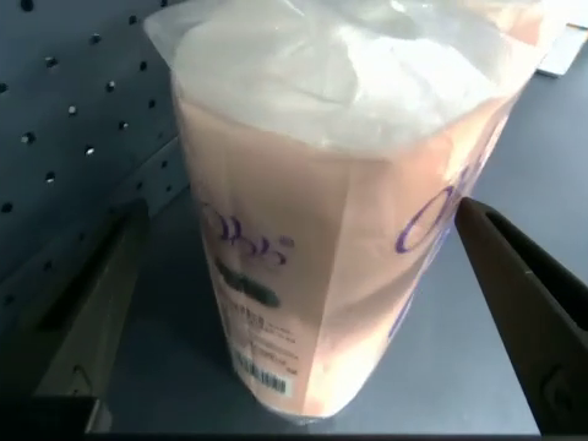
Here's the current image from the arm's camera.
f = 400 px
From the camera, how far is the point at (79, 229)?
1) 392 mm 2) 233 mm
2
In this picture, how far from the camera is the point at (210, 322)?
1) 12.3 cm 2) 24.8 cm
2
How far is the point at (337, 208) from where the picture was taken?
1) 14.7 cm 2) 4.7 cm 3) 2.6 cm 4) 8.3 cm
4
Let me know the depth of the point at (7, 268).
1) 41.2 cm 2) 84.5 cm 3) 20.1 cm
3
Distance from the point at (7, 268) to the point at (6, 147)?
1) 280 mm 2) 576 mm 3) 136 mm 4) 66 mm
4
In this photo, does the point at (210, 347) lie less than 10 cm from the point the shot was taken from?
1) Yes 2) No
2
